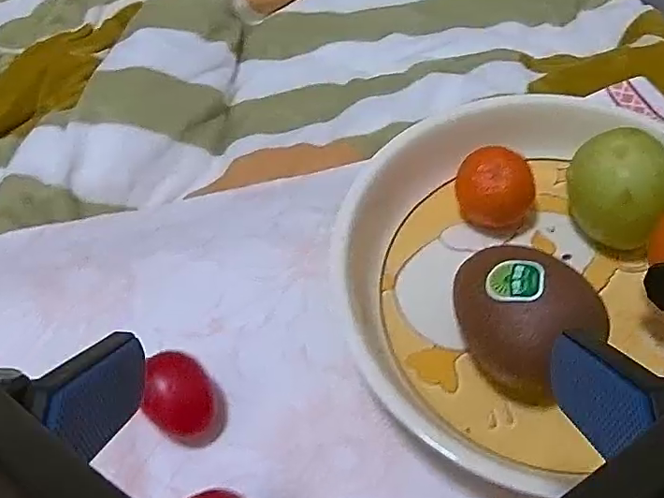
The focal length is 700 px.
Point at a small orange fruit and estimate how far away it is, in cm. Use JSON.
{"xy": [496, 182], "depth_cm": 29.9}
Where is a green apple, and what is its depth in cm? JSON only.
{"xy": [620, 177], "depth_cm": 28.1}
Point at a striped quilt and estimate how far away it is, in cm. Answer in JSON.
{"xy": [22, 54], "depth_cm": 72.0}
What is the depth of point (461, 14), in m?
0.768
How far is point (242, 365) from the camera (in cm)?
27.5
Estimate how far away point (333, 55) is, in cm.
74.1
